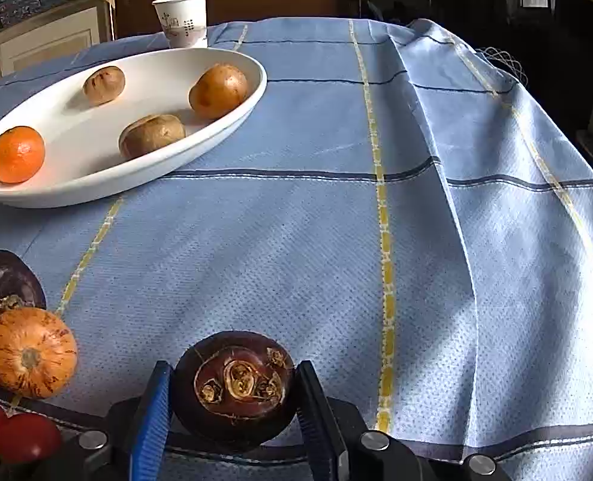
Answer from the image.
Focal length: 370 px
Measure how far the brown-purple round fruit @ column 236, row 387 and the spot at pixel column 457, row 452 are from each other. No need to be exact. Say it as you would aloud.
eighty-six millimetres
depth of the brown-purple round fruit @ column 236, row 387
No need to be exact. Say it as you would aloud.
one hundred two millimetres
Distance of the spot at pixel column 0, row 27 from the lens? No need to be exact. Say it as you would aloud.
one thousand eighty-two millimetres
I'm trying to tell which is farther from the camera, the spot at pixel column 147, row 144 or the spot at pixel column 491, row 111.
the spot at pixel column 491, row 111
